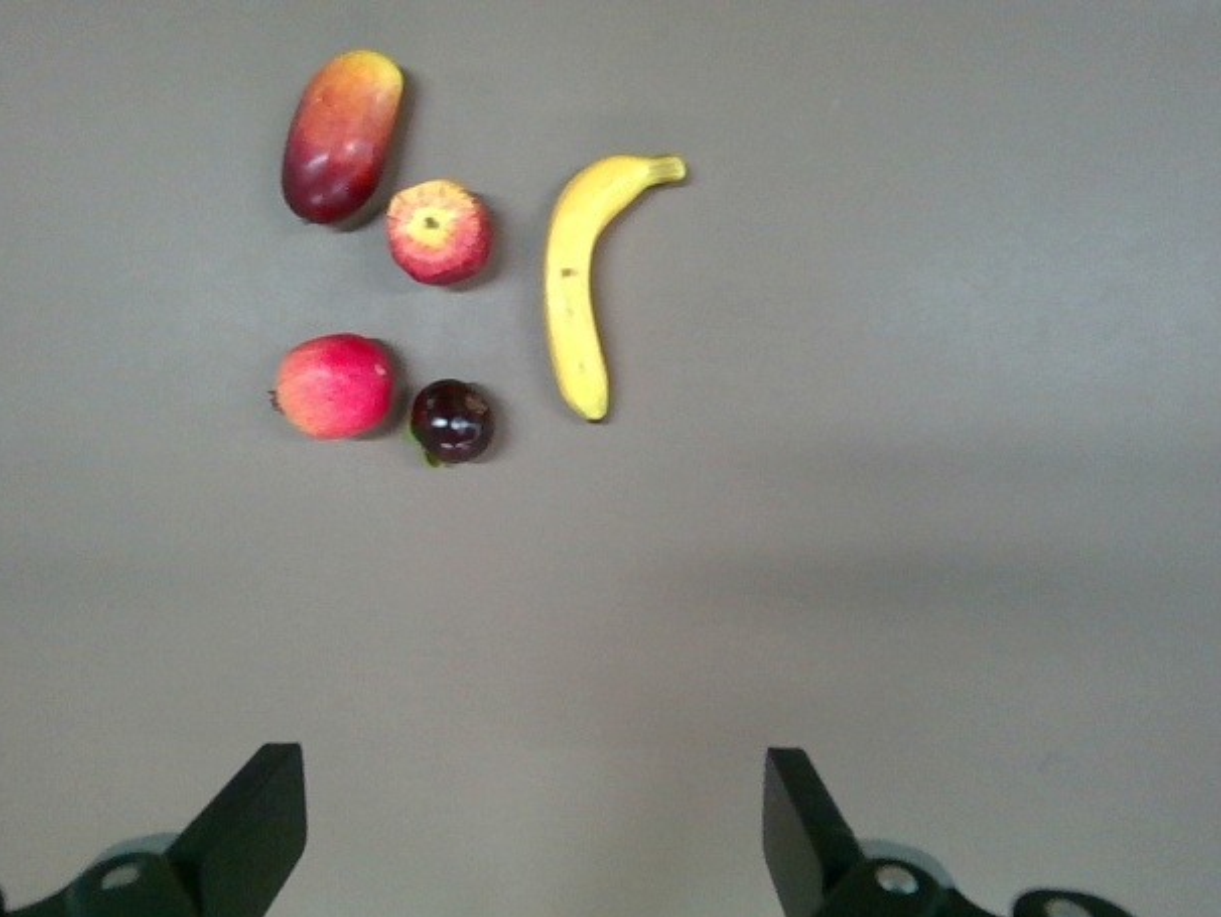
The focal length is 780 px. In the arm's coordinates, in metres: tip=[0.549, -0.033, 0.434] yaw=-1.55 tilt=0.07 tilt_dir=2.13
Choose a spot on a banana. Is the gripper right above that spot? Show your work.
Banana: at (583, 281)
Spot straight below the gripper: (601, 503)
Offset right in the image ~ -0.009 m
Offset up in the image ~ 0.161 m
Image right, in the arm's axes = (cos(yaw), sin(yaw)) = (cos(-1.55), sin(-1.55)) = (0.021, -1.000)
Image up, in the arm's axes = (-sin(yaw), cos(yaw)) = (1.000, 0.021)
Move = offset right * image right + offset up * image up = -0.009 * (0.021, -1.000) + 0.161 * (1.000, 0.021) = (0.161, 0.012) m
Target = tip + move = (0.549, -0.033) + (0.161, 0.012) = (0.710, -0.021) m
Distance to move = sqrt(0.161**2 + 0.012**2) = 0.161 m
Lined up (within 0.02 m)? 0.161 >= 0.02, so no
